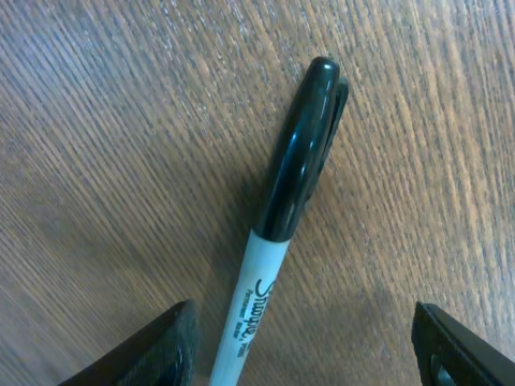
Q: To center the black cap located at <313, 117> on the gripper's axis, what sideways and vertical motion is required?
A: right: 2 millimetres; up: 51 millimetres
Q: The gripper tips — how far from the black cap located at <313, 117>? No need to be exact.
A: about 55 millimetres
